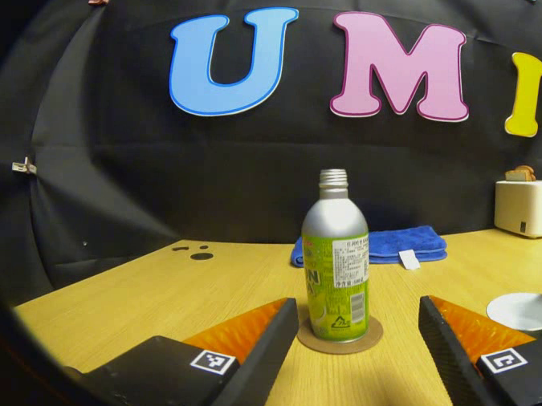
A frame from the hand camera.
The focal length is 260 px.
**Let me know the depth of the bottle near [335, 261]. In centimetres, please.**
21.2 centimetres, roughly.

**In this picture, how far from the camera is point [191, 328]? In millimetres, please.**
Around 284 millimetres.

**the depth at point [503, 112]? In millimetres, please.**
It's 442 millimetres away.

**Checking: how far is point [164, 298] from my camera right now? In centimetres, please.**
Roughly 36.5 centimetres.

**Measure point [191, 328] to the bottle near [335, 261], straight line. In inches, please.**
That's roughly 8.6 inches.

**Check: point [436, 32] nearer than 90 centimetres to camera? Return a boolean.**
true

